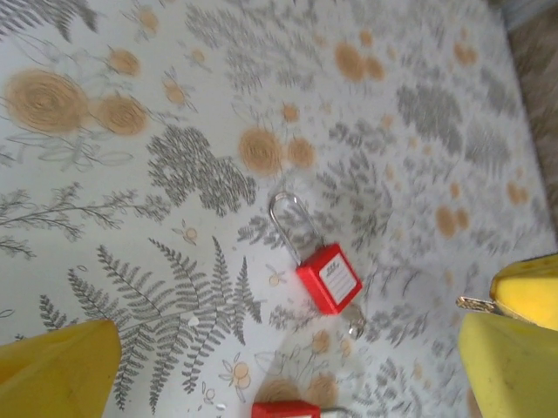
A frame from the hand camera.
[request] If I drag the key at (475,304) straight toward the red padlock at (330,277), which way does it move in the image, right or left? Format: JSON
[reply] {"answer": "left"}
[request] If you read the photo like a line of Hebrew text, does the key at (475,304) come before or after the middle? Format: JSON
[reply] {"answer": "before"}
